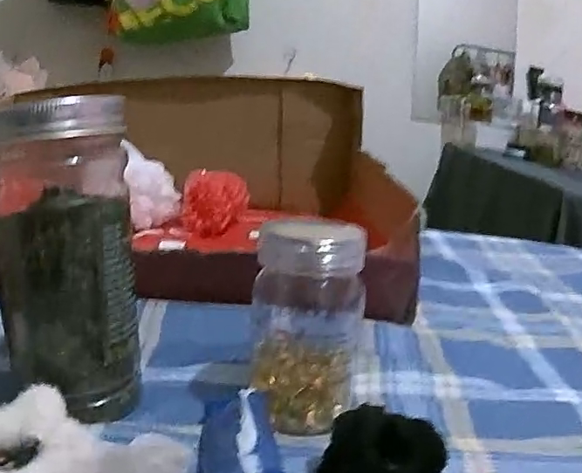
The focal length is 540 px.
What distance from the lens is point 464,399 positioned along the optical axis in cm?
23.1

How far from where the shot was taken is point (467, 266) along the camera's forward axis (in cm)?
43.7

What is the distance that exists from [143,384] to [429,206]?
4.484ft

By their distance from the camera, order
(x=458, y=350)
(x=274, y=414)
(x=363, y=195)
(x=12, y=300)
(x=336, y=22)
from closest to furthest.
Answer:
(x=12, y=300) < (x=274, y=414) < (x=458, y=350) < (x=363, y=195) < (x=336, y=22)

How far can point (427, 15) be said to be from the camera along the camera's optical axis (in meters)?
1.366

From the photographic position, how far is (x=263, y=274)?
0.202 m

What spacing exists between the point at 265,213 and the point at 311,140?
87 mm

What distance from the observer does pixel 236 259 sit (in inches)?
11.44

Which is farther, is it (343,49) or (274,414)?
(343,49)

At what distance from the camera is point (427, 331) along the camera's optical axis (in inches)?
11.95

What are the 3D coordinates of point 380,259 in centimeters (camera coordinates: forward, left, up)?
(29.6, -4.9, -1.2)

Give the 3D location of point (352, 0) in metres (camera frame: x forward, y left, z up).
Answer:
(1.354, -0.174, 0.642)

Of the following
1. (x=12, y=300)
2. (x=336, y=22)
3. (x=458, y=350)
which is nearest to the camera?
(x=12, y=300)

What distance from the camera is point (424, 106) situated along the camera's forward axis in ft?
4.688

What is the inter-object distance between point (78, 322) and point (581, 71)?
5.372 ft

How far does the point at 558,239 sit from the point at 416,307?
59.1cm

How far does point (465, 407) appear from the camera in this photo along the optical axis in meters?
0.224

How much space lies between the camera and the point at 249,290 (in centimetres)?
29.8

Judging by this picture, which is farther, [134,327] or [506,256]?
[506,256]

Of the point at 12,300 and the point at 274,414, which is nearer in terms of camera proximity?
the point at 12,300

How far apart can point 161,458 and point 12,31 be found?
5.064 feet

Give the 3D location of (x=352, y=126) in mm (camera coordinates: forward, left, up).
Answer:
(531, -62, 111)

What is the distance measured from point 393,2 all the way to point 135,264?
1308 millimetres
